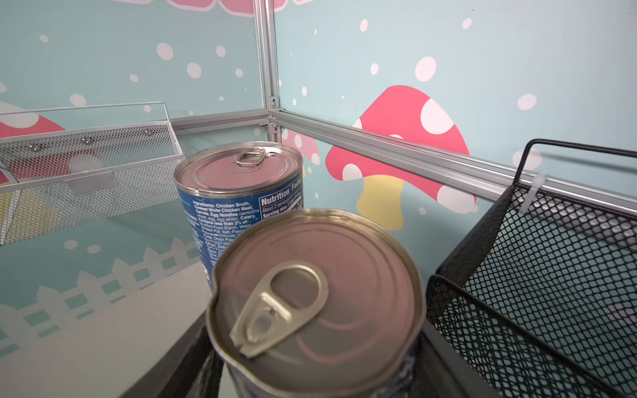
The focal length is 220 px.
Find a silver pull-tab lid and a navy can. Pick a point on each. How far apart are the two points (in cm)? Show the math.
Silver pull-tab lid: at (268, 319), depth ~ 6.5 cm
Navy can: at (240, 183), depth ~ 13.0 cm
Difference across the image ~ 4.9 cm
Depth difference = 13.0 - 6.5 = 6.5 cm
Total distance = sqrt(difference across the image**2 + depth difference**2) = sqrt(4.9**2 + 6.5**2) = 8.1 cm
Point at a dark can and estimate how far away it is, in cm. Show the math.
Pixel: (315, 318)
Opposite edges: (210, 303), (424, 303)
Size in pixels = 424 - 210 = 214 px
True size ~ 6.7 cm
Depth = focal length * true size / size in pixels = 220 * 6.7 / 214 = 6.9 cm
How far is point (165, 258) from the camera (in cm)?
58.8
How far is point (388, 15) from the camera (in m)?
0.318
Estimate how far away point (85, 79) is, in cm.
39.4
